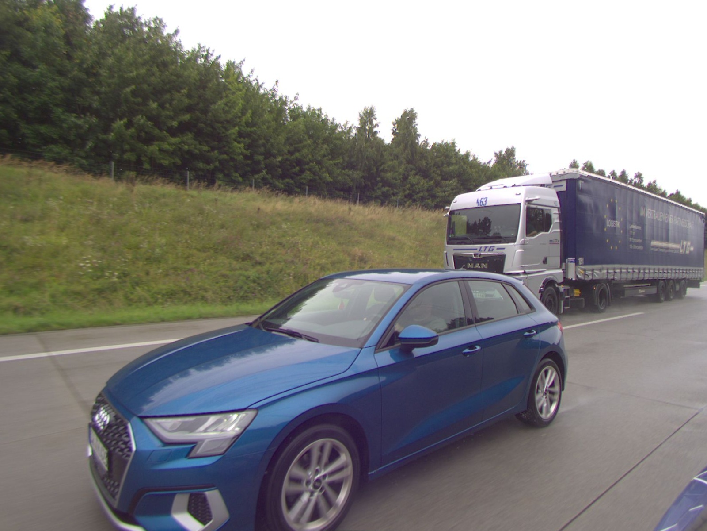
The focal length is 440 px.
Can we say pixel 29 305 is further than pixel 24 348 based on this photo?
Yes

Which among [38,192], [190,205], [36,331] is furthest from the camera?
[190,205]

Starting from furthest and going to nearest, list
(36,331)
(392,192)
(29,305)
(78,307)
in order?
(392,192) → (78,307) → (29,305) → (36,331)

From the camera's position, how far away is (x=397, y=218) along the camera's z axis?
33734 millimetres

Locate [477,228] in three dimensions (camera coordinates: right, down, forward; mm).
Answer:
(3714, -1078, 13129)

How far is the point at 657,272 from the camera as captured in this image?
55.2 ft

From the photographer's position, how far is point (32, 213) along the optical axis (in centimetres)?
1632

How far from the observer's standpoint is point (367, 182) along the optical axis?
49.8 meters

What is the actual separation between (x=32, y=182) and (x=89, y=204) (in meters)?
2.58

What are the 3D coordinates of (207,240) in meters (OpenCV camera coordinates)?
(-6.25, -1.05, 18.86)

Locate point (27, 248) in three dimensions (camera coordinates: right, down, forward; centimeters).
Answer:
(-1001, -51, 1353)

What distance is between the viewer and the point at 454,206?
12813mm

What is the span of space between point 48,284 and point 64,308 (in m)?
1.18

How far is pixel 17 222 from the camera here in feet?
50.6

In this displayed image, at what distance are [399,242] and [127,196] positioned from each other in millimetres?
15658

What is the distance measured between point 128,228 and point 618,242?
58.7 feet

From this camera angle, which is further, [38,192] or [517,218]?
[38,192]

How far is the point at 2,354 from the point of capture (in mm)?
7050

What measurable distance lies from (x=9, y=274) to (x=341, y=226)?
17283 millimetres

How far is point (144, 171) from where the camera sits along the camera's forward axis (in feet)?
108

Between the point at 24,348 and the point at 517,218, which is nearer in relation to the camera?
the point at 24,348

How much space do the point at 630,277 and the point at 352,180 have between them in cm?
3362

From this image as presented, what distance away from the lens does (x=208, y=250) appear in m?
18.6
